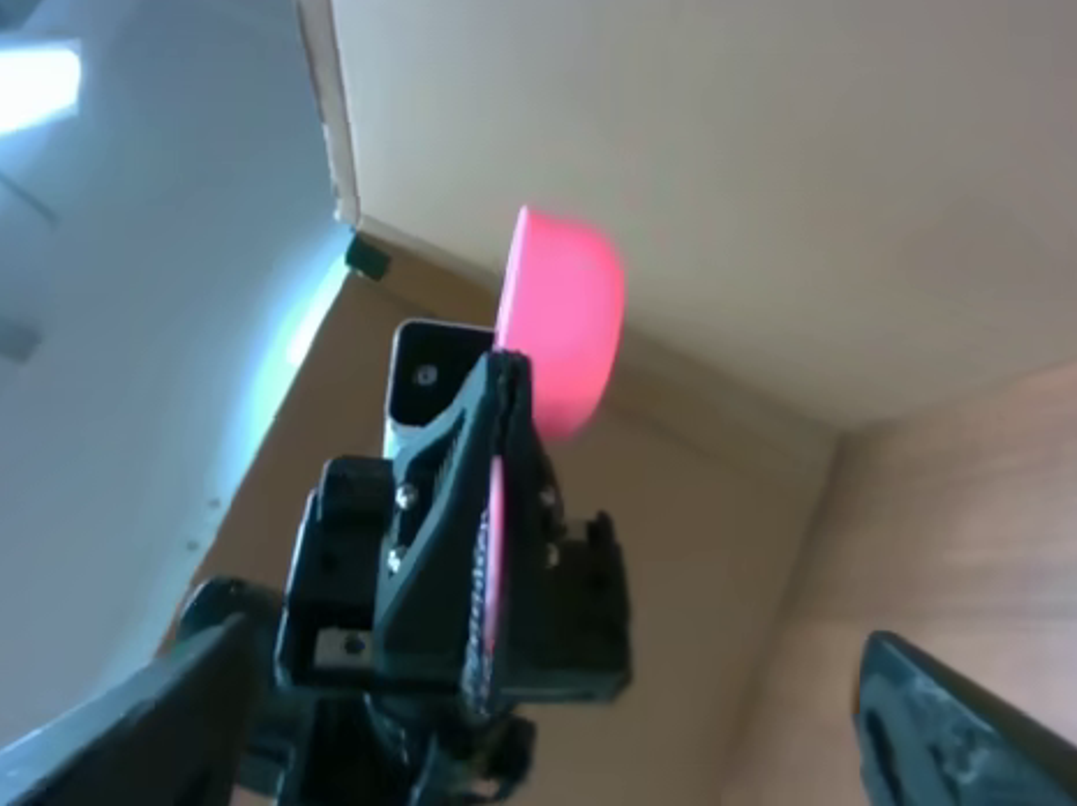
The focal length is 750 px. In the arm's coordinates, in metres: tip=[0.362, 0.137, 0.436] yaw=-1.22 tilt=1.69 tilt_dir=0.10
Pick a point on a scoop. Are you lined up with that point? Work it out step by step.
Scoop: at (565, 322)
Where the gripper would land if lowered straight down: right of the picture
Offset right in the picture ≈ 0.034 m, after correcting for the viewing angle (in raw pixels, the point is left of the landing spot)
Offset up in the picture ≈ 0.097 m
Picture right, in the arm's axes = (cos(yaw), sin(yaw)) = (cos(-1.22), sin(-1.22)) = (0.344, -0.939)
Picture up, in the arm's axes = (-sin(yaw), cos(yaw)) = (0.939, 0.344)
Move = offset right * picture right + offset up * picture up = 0.034 * (0.344, -0.939) + 0.097 * (0.939, 0.344) = (0.103, 0.001) m
Goal = tip + move = (0.362, 0.137) + (0.103, 0.001) = (0.465, 0.138) m
Distance to move = sqrt(0.103^2 + 0.001^2) = 0.103 m
Lined up (within 0.02 m)? 0.103 >= 0.02, so no
